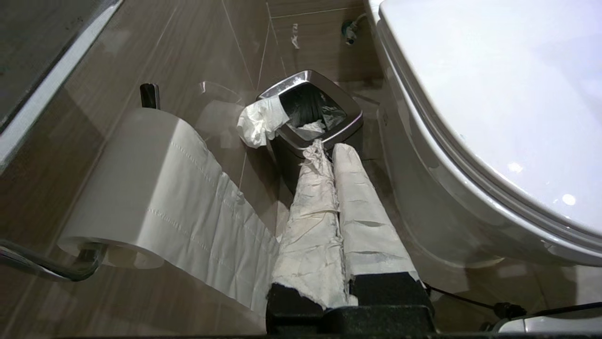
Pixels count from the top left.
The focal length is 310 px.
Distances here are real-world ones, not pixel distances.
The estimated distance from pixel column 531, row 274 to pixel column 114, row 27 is 86cm.
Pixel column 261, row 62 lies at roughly 83cm from the camera.
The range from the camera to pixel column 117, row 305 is 28cm.
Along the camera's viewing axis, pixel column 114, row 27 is 29cm out.
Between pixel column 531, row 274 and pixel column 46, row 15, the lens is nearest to pixel column 46, row 15.
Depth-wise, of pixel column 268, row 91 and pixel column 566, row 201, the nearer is pixel column 566, row 201.
